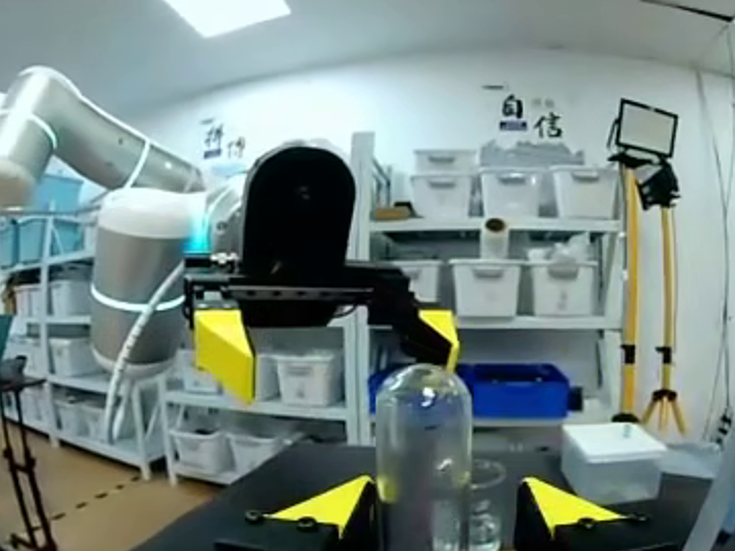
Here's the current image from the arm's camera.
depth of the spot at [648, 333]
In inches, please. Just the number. 75.2
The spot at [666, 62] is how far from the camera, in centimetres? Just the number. 205.6
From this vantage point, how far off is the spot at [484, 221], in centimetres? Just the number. 174.2
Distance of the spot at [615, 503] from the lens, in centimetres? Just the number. 37.4
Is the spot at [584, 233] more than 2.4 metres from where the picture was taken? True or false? False.
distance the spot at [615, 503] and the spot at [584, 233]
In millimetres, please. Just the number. 1352
